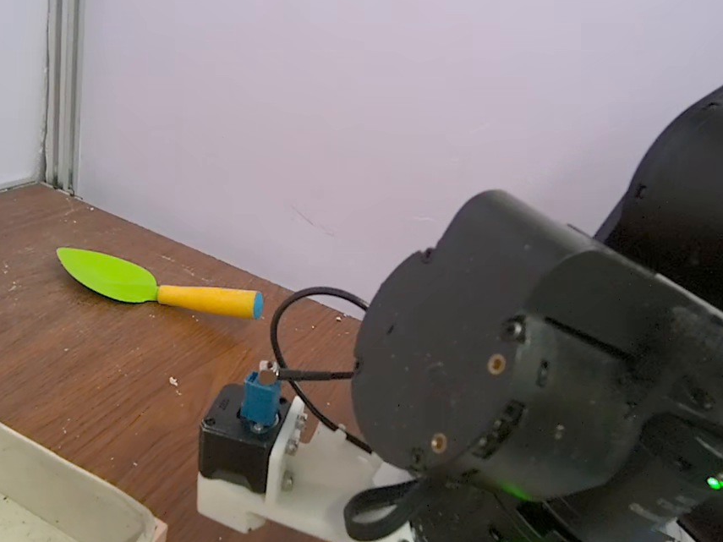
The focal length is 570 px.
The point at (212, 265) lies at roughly 62.5 centimeters from the camera.
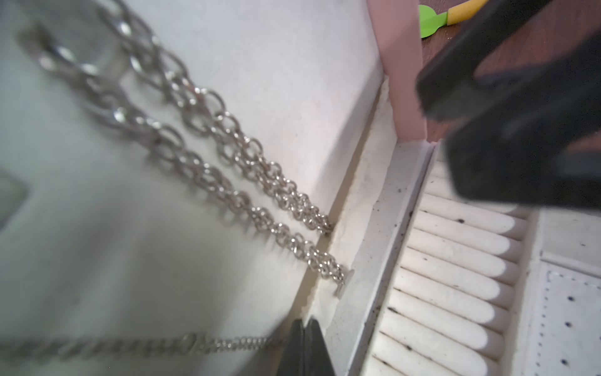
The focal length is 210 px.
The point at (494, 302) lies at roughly 11.5 centimeters from the camera.
